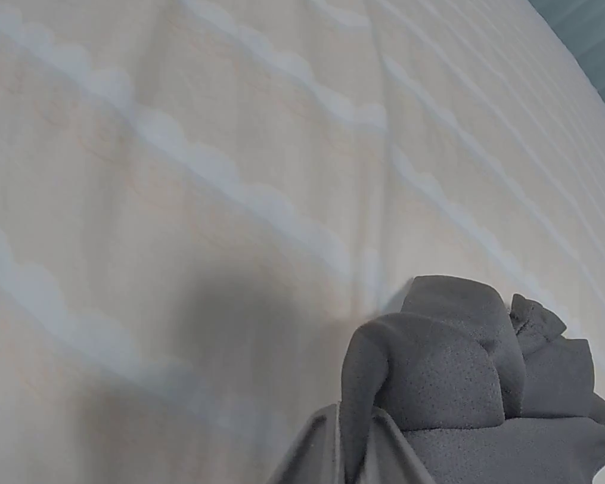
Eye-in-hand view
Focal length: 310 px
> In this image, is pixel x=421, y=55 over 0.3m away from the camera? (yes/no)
no
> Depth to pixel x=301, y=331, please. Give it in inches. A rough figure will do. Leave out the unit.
5
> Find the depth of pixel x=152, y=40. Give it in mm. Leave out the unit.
127
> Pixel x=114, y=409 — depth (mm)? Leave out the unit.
87
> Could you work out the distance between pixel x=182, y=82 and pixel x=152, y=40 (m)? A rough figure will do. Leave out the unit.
0.03
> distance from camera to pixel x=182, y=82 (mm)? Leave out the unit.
129
